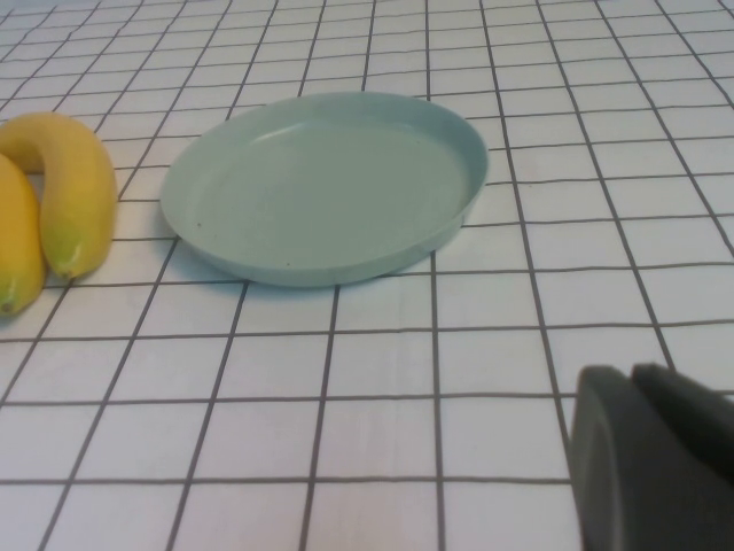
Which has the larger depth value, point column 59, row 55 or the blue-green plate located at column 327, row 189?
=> point column 59, row 55
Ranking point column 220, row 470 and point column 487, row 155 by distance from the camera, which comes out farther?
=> point column 487, row 155
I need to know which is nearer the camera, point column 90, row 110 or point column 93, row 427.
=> point column 93, row 427
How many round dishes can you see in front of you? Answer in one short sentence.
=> There is one round dish.
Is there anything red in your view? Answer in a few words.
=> No, nothing red.
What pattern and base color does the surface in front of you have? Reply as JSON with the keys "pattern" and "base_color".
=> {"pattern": "grid of dark lines", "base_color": "white"}
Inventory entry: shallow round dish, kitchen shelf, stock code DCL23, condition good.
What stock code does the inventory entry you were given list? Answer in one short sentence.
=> The stock code listed is DCL23.
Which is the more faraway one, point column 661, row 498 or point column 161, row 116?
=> point column 161, row 116
